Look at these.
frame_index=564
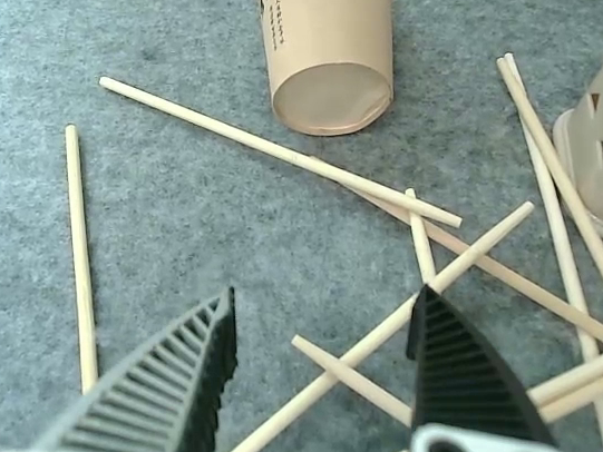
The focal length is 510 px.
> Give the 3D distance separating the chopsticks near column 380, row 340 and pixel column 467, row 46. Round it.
Around 14 cm
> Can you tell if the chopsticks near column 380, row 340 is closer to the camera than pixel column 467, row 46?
Yes
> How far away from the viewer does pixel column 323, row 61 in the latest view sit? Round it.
Around 17 cm
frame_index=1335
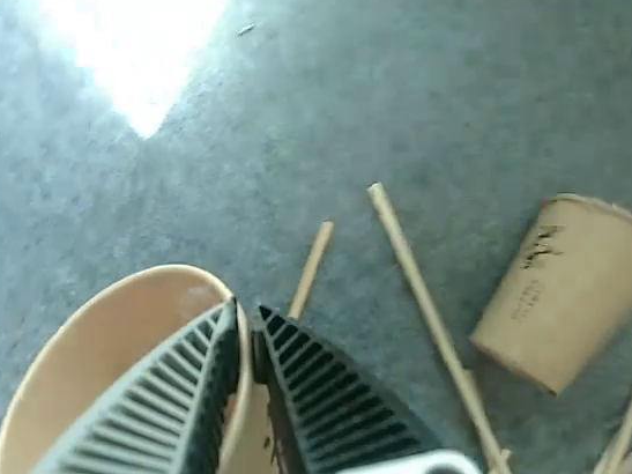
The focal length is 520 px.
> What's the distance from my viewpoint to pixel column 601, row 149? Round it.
Around 31 cm
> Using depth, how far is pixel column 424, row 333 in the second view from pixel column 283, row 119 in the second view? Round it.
Around 14 cm
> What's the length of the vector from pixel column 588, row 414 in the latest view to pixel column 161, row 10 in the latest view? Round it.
Around 33 cm
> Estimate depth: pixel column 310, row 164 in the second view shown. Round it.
Around 29 cm
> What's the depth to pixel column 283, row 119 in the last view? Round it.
Around 29 cm
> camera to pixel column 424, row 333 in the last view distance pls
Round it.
Around 29 cm
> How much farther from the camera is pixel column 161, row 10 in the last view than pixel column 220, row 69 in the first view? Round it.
6 cm
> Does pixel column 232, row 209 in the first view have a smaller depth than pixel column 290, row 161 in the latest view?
Yes
